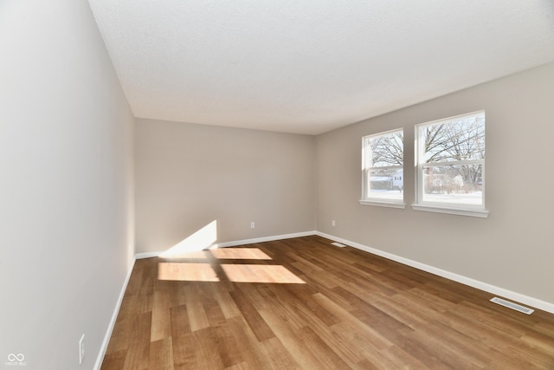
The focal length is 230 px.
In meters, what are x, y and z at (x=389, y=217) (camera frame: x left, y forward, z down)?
(-1.83, 3.79, 0.52)

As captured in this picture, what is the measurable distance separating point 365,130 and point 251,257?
9.88ft

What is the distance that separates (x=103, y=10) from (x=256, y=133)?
3459 mm

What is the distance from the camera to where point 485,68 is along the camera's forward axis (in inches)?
91.1

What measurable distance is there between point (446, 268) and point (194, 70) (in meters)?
3.82

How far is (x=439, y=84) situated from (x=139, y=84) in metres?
3.41

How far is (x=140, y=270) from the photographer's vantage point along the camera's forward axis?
131 inches

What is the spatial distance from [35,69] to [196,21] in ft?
3.58

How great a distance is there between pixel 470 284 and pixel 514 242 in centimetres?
70

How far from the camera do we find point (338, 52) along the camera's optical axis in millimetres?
2002

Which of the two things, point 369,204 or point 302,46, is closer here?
point 302,46

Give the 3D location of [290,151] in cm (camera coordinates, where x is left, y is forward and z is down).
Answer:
(-30, 525, -76)

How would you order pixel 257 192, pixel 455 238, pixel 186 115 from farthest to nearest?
pixel 257 192 > pixel 186 115 > pixel 455 238

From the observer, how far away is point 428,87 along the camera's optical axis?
108 inches

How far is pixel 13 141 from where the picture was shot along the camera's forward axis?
72 centimetres

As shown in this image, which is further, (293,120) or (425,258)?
(293,120)

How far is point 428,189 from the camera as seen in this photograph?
10.9 ft

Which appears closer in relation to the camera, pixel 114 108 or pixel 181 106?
pixel 114 108

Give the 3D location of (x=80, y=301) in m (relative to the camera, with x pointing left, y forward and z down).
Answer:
(1.09, 1.29, 0.64)

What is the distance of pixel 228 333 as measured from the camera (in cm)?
195

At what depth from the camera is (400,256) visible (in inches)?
142

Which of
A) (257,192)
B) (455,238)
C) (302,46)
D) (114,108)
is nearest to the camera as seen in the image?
(302,46)

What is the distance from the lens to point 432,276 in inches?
120
